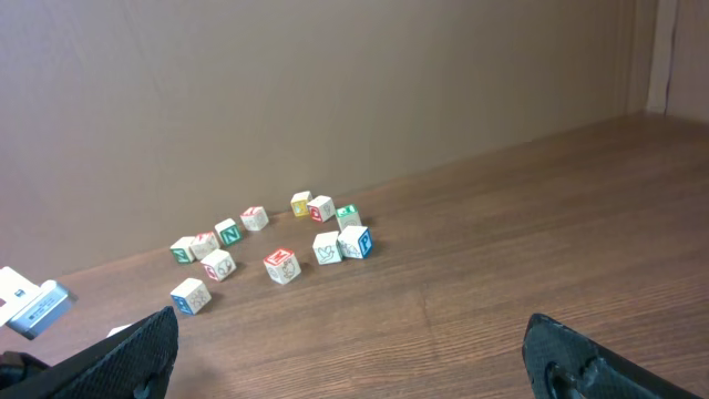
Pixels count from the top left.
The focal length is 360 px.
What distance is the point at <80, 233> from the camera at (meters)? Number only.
0.634
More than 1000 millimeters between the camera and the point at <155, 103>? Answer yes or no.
No.
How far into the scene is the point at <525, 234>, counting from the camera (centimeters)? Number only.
40.4
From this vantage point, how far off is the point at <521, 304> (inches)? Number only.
12.6
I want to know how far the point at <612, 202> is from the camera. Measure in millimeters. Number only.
413
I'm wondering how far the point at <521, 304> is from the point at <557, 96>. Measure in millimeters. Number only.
433
